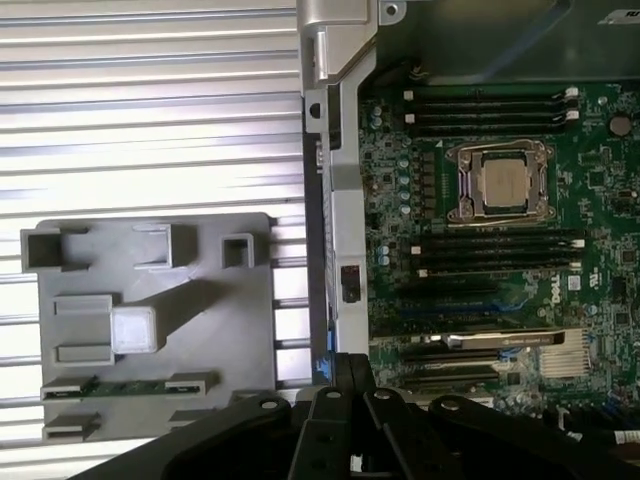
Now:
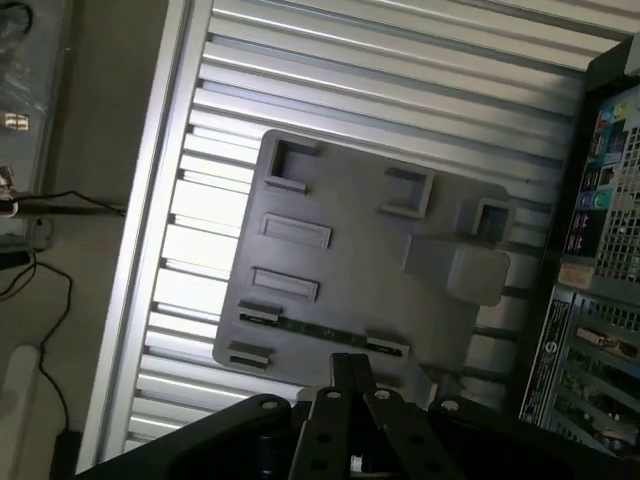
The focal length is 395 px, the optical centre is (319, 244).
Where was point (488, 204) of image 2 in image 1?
[228, 239]
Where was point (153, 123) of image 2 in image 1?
out of view
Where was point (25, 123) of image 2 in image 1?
out of view
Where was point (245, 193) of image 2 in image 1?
[35, 281]
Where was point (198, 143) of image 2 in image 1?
out of view
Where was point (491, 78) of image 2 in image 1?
[223, 119]
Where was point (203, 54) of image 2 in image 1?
out of view
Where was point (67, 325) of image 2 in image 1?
hidden
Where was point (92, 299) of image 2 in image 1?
hidden
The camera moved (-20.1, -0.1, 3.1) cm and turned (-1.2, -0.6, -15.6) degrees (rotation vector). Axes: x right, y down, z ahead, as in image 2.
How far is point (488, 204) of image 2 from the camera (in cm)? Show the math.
Match in image 1: (228, 239)
Lens distortion: small
With the camera's turn undone = (228, 239) rotated by (1.2, 0.6, 15.6) degrees = (238, 207)
Parallax in x = 238 - 488 = -250 px
Pixels from centre = 238 - 319 = -81 px
Depth = (focal length · move right - pixels from centre · move ahead) / parallax = (395 · (-20.1) - (-81) · 3.1) / (-250) = (-7939.5 - (-251.1)) / (-250) = -7688.4 / (-250) = 30.8 cm
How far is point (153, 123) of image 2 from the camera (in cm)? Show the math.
Match in image 1: out of view, so can't triangulate
Depth ≈ 33.7 cm
